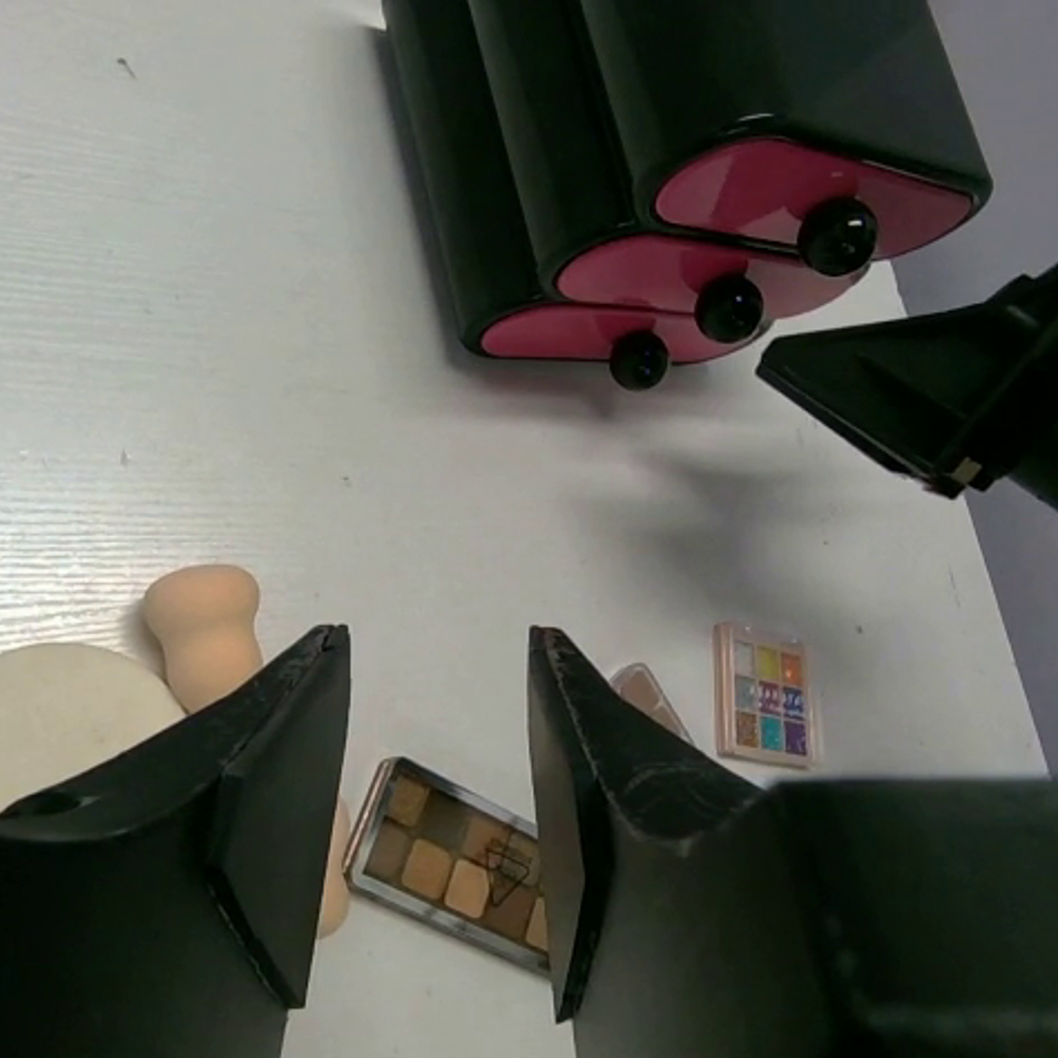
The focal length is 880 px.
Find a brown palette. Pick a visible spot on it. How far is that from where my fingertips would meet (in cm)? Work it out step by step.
Where the fingertips would meet: pixel (435, 643), depth ≈ 14.9 cm
Brown palette: pixel (436, 853), depth ≈ 34.6 cm
Ahead = object depth - fingertip depth = 34.6 - 14.9 = 19.7 cm
Right of the fingertips ≈ -0.7 cm
Down from the fingertips ≈ 10.6 cm
Distance = sqrt(ahead^2 + right^2 + down^2) = sqrt(19.7^2 + (-0.7)^2 + 10.6^2) = 22.4 cm
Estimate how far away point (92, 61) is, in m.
0.36
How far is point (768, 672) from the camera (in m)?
0.48
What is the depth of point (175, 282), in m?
0.36
